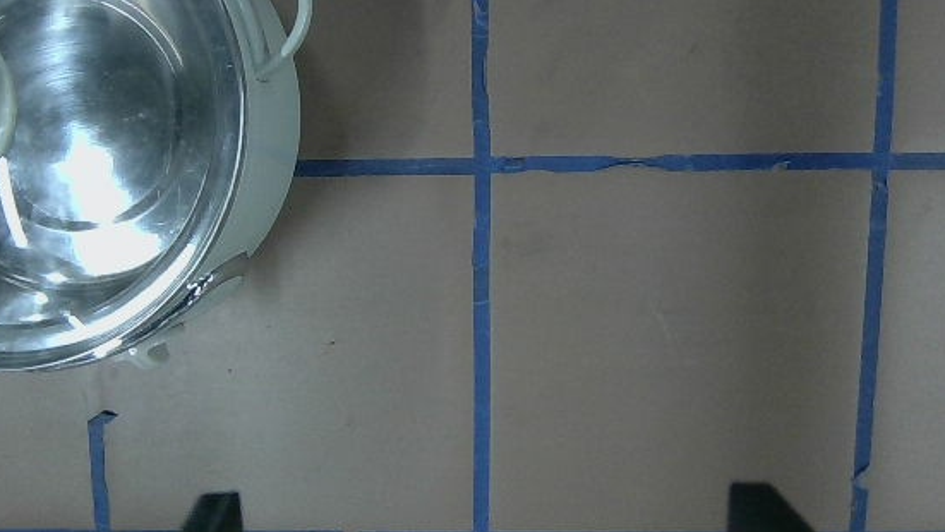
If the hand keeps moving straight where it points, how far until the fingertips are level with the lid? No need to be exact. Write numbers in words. Twenty-eight centimetres
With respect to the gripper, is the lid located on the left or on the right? Left
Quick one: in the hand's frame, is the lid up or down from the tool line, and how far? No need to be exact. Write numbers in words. Ten centimetres up
